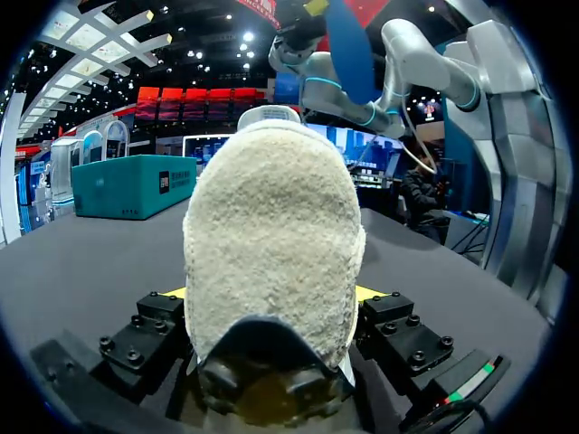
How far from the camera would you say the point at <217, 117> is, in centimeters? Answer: 489.3
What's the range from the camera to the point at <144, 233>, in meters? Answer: 0.266
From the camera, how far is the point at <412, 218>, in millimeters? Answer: 1363
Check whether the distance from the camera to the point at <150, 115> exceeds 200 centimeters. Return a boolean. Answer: True
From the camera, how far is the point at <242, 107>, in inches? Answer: 194.4
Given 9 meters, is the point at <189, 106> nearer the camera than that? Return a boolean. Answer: True
